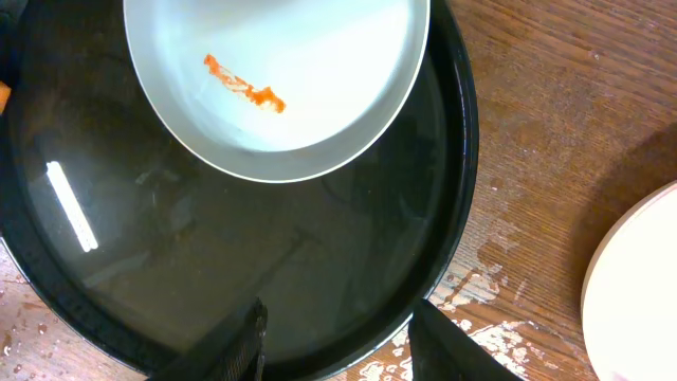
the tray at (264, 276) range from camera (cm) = 26
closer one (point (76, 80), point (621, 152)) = point (621, 152)
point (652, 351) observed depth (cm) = 22
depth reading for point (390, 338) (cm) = 23
